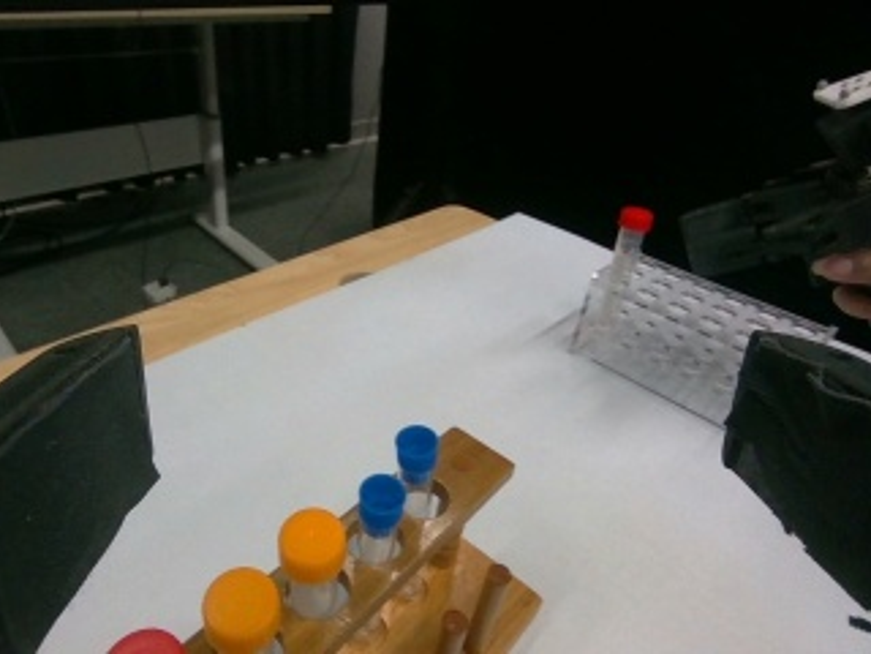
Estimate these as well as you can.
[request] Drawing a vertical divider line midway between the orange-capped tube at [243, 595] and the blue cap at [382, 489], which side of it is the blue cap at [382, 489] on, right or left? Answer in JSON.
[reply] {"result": "right"}
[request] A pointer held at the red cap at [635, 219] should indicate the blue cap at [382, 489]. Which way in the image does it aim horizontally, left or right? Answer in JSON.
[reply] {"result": "left"}
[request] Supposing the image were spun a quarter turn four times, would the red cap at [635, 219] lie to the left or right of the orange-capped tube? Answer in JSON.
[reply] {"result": "right"}
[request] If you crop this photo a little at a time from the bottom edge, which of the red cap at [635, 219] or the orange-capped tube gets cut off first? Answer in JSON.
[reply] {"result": "the orange-capped tube"}
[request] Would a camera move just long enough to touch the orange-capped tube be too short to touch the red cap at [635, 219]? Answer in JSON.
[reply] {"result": "yes"}
